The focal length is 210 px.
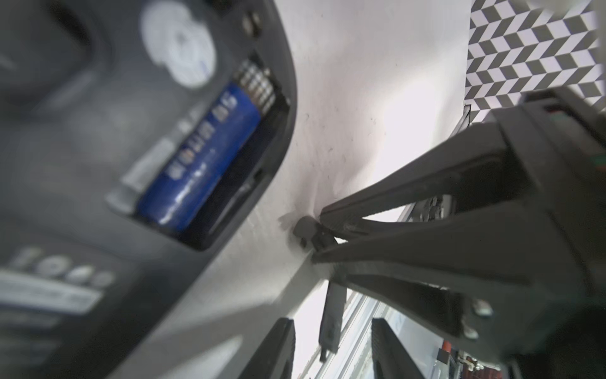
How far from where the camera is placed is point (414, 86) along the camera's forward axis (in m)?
0.21

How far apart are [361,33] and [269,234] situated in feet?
0.39

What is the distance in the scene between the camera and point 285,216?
10.3cm

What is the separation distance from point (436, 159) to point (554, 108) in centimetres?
3.9

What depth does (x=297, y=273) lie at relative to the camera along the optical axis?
0.12 metres

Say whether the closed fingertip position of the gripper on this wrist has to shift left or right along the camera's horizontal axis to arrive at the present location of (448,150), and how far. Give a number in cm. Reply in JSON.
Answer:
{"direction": "right", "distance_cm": 5.6}

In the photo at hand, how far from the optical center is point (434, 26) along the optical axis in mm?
231

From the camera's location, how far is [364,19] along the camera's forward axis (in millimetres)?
125

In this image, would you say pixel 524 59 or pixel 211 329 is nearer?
pixel 211 329

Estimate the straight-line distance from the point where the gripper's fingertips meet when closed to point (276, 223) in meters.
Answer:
0.04

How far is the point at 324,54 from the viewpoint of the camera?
0.332 feet

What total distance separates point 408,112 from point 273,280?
197 mm

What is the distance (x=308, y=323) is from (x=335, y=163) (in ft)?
0.31

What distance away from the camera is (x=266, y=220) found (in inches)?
3.71

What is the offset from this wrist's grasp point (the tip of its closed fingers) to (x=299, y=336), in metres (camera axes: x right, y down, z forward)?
(-0.009, 0.028, 0.031)

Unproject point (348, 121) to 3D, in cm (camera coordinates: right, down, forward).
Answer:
(2.2, -4.3, 12.9)

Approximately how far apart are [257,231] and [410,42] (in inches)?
8.19

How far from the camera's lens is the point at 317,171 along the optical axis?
0.11 meters

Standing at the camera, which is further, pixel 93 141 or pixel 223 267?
pixel 223 267

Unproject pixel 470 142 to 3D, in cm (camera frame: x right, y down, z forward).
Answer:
(6.2, -2.0, 8.4)

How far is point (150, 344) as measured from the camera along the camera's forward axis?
0.216ft

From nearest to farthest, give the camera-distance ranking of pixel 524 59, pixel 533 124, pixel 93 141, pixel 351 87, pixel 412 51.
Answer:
pixel 93 141 < pixel 533 124 < pixel 351 87 < pixel 412 51 < pixel 524 59

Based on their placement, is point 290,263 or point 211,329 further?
point 290,263

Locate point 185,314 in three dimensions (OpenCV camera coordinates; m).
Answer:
(-0.044, 0.038, 0.073)

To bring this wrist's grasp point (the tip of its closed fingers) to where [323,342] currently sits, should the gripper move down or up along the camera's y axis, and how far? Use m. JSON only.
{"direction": "down", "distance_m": 0.024}

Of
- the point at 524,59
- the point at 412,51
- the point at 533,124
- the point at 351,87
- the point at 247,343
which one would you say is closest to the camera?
the point at 533,124
